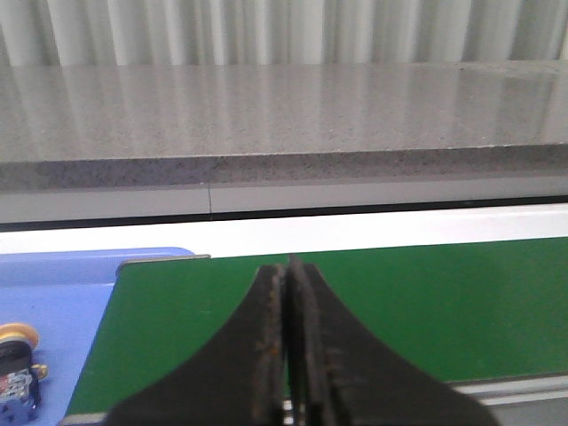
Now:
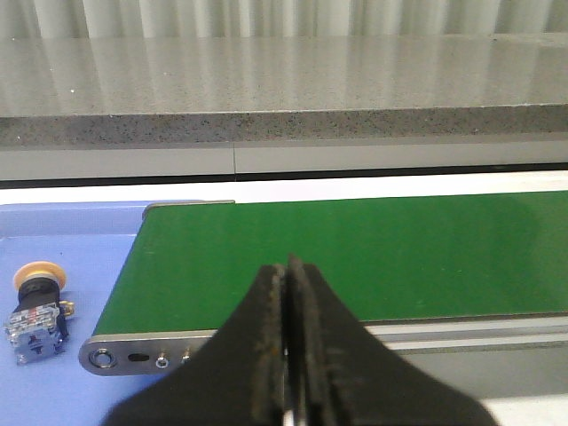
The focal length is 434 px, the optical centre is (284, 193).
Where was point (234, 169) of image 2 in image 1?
[209, 209]
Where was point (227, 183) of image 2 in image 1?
[202, 223]
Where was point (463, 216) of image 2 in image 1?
[432, 269]
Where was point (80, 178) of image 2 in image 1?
[51, 222]
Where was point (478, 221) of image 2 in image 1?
[446, 274]
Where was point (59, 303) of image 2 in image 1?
[32, 367]
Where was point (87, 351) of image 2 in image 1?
out of view
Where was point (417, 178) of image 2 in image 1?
[389, 216]
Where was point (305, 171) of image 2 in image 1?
[280, 210]
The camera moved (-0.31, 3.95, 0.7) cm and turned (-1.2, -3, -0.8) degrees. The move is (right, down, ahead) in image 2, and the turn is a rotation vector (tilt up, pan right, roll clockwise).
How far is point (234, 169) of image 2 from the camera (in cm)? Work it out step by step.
In image 1: (209, 209)
Lens distortion: small
Corrected for the turn = (209, 209) rotated by (1.2, 3, 0.8) degrees = (232, 199)
Shift in y = 199 - 169 = 30 px
Pixels from centre = 199 - 193 = 6 px
Depth = (focal length × move down - pixels from centre × move ahead) / shift = (434 × 3.95 - 6 × 0.7) / 30 = (1714.3 - 4.2) / 30 = 1710.1 / 30 = 57.0 cm
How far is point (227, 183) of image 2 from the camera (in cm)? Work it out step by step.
In image 1: (202, 223)
Lens distortion: small
Corrected for the turn = (202, 223) rotated by (1.2, 3, 0.8) degrees = (225, 213)
Shift in y = 213 - 183 = 30 px
Pixels from centre = 213 - 193 = 20 px
Depth = (focal length × move down - pixels from centre × move ahead) / shift = (434 × 3.95 - 20 × 0.7) / 30 = (1714.3 - 14) / 30 = 1700.3 / 30 = 56.7 cm
